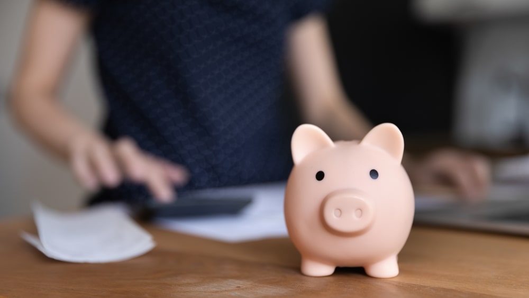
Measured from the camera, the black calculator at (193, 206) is 95 centimetres away.
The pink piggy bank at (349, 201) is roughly 10 centimetres across.
